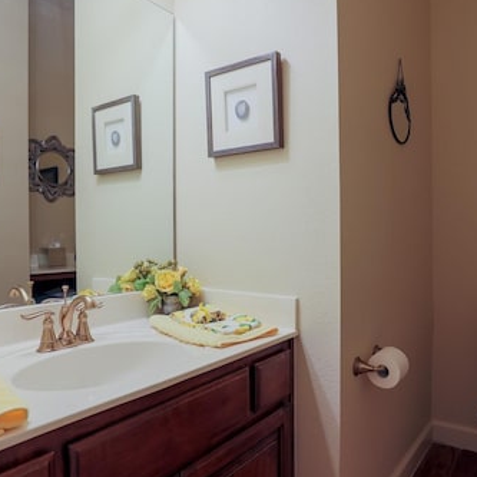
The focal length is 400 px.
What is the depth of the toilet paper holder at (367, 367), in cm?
138.0
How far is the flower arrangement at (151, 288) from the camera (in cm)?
156.4
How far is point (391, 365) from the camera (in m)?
1.378
